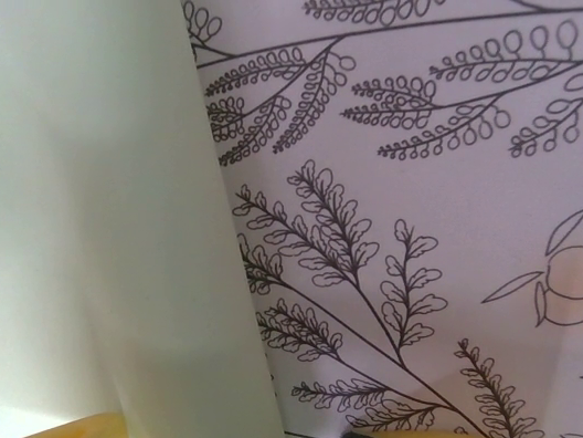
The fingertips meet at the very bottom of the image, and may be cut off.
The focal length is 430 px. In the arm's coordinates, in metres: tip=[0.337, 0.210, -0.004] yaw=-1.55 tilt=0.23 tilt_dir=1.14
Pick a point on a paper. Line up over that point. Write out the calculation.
Paper: at (406, 141)
Going straight down, the gripper lands at: (252, 429)
Gap right in the image ~ 0.025 m
Gap up in the image ~ 0.060 m
Image right, in the arm's axes = (cos(yaw), sin(yaw)) = (cos(-1.55), sin(-1.55)) = (0.021, -1.000)
Image up, in the arm's axes = (-sin(yaw), cos(yaw)) = (1.000, 0.021)
Move = gap right * image right + gap up * image up = 0.025 * (0.021, -1.000) + 0.060 * (1.000, 0.021) = (0.061, -0.024) m
Target = tip + move = (0.337, 0.210) + (0.061, -0.024) = (0.398, 0.186) m
Distance to move = sqrt(0.061**2 + (-0.024)**2) = 0.066 m
Lined up to begin with (within 0.02 m)? 0.066 >= 0.02, so no
